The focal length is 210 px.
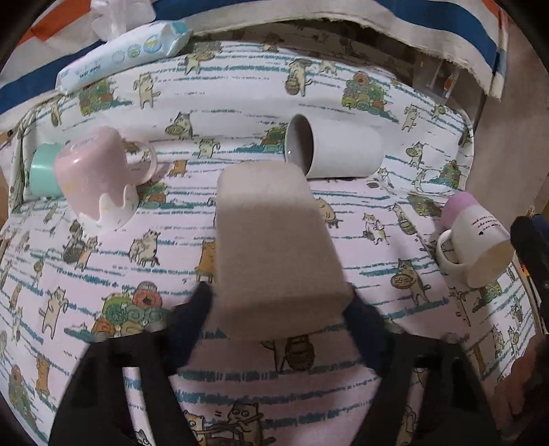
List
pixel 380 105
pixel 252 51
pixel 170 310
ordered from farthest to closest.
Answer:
1. pixel 380 105
2. pixel 252 51
3. pixel 170 310

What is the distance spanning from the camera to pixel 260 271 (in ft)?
0.295

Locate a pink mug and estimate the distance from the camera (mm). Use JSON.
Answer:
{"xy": [96, 178], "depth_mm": 133}

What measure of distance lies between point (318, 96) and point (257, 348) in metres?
0.281

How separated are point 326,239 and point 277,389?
0.095 m

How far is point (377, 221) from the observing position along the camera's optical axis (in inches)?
8.53

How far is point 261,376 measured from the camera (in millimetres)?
107

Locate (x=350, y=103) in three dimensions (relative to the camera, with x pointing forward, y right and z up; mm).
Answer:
(239, 106, 173)

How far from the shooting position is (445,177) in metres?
0.352

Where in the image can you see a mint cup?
(43,172)

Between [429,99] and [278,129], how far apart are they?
273 millimetres

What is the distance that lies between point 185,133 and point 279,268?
0.247m

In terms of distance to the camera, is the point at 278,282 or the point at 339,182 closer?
the point at 278,282

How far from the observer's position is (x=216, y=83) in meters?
0.207

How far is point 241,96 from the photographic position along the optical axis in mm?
222

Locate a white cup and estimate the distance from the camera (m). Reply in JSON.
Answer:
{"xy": [335, 151], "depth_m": 0.211}

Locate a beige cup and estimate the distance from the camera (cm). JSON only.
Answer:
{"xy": [275, 247], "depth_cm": 9.8}

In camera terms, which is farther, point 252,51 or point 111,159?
point 252,51

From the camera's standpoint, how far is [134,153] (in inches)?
10.52

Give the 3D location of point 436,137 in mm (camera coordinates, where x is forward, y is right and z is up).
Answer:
(281, 307, 173)

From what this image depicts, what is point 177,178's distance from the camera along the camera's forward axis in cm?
23.9
